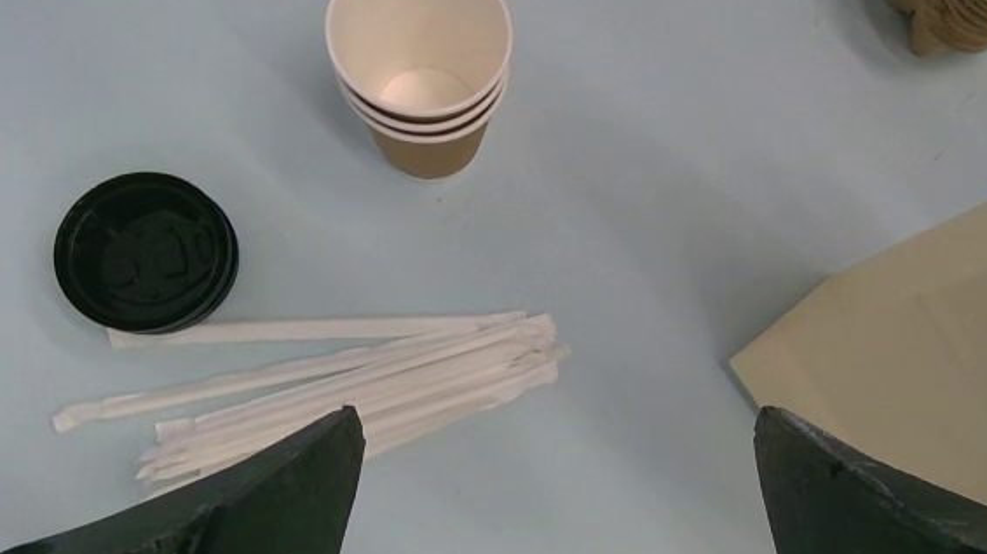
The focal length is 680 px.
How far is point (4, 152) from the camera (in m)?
0.394
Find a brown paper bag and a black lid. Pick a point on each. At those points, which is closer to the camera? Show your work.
Brown paper bag: pixel (951, 363), depth ~ 29.3 cm
Black lid: pixel (145, 246), depth ~ 38.8 cm
Comparison: 29.3 < 38.8
Closer: brown paper bag
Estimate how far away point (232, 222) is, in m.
0.409
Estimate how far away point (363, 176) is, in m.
0.427
